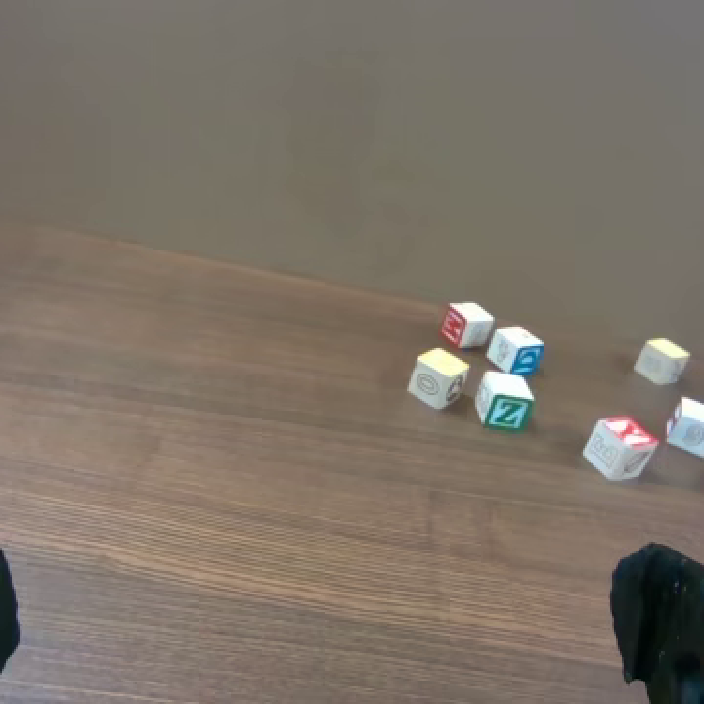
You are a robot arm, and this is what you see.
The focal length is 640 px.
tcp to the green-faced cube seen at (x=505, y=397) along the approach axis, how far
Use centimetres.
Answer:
31.8 centimetres
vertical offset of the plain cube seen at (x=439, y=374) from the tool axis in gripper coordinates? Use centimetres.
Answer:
14.4 centimetres down
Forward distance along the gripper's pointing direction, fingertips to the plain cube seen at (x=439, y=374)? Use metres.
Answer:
0.336 metres
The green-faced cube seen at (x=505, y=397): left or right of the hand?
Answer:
right
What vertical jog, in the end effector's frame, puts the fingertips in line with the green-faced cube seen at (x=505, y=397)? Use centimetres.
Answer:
15.3 centimetres down
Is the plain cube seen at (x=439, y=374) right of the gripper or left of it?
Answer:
right
